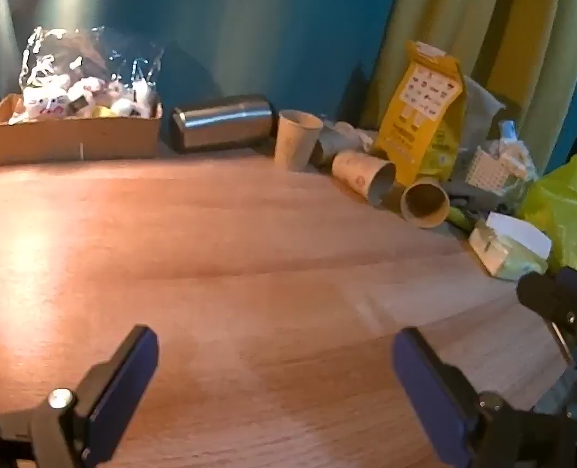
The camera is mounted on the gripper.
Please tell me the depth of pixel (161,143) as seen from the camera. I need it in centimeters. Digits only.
49.0
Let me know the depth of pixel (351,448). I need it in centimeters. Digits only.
20.3
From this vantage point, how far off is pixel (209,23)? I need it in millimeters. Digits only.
464
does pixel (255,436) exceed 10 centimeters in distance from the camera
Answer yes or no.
Yes.
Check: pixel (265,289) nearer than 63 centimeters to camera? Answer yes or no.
Yes.
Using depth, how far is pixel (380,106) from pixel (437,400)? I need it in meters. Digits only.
0.715
